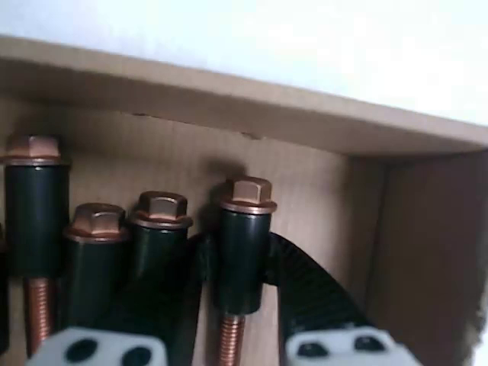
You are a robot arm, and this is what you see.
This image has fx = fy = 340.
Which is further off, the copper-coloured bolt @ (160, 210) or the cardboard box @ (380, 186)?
The cardboard box
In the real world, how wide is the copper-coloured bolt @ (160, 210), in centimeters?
1.2 cm
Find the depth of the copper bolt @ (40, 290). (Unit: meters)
0.112 m
